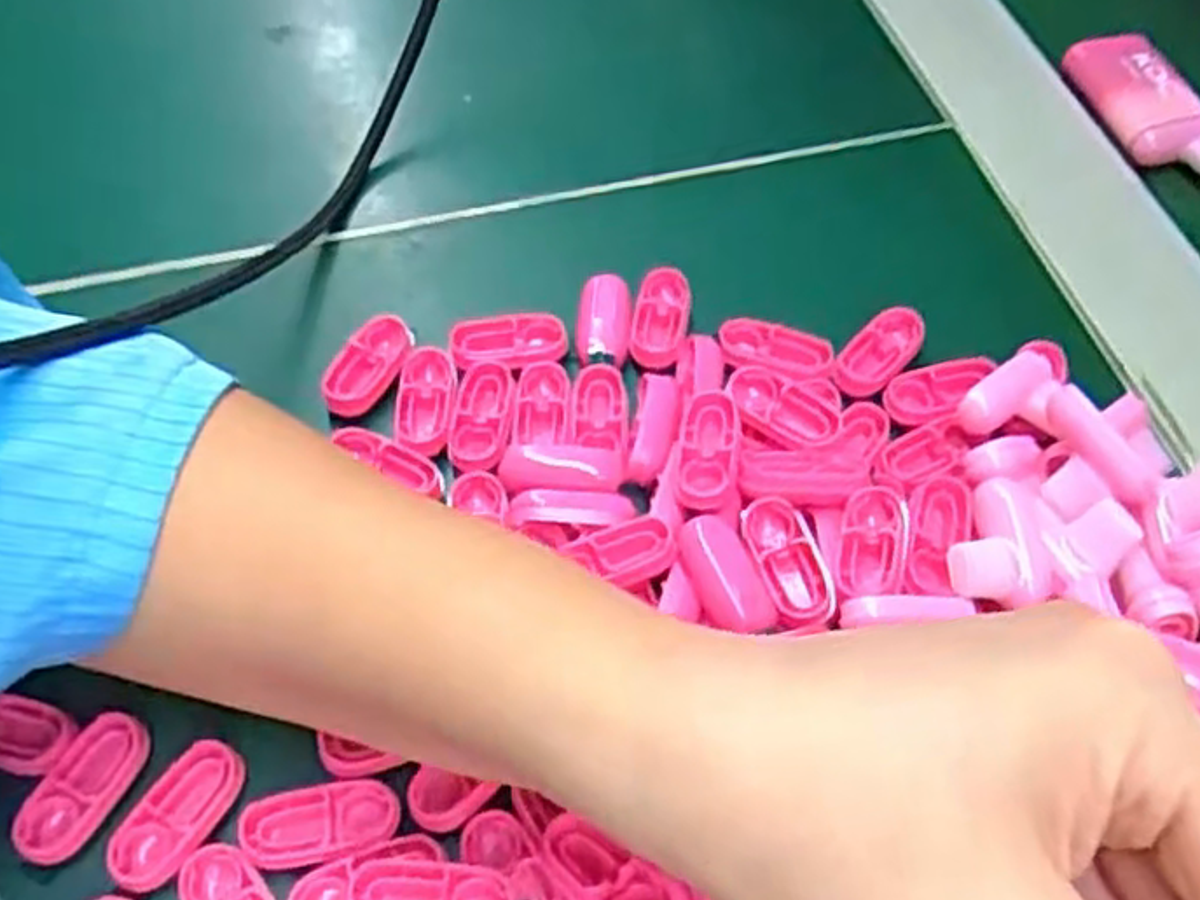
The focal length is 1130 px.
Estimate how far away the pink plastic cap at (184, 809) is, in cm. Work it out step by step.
Opposite edges: (234, 750), (115, 886)
Physical size ≈ 4.0 cm
Size in pixels = √((234 − 115)² + (886 − 750)²) = 181 px
Distance from the camera = focal length × physical size / size in pixels = 1130 × 4.0 / 181 = 25.0 cm
